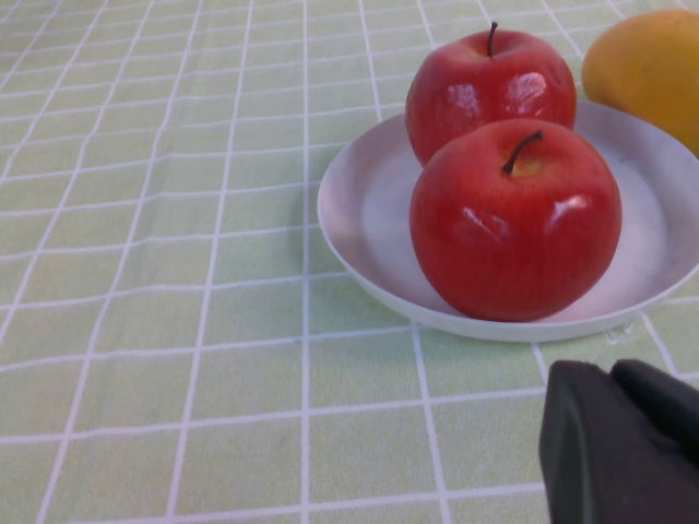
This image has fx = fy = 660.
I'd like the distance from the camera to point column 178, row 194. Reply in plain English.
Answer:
I'd say 0.379 metres.
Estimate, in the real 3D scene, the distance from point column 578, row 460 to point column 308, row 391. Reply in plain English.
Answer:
Around 0.178 metres.
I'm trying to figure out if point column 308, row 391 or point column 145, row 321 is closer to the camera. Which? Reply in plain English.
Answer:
Point column 308, row 391, it seems.
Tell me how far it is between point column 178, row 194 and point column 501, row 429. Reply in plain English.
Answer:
I get 0.228 metres.
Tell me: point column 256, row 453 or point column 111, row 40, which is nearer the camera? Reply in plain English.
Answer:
Point column 256, row 453 is nearer the lens.
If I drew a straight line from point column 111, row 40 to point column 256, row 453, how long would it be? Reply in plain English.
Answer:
Approximately 0.438 metres.
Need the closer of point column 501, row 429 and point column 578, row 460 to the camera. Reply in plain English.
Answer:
Pretty sure it's point column 578, row 460.
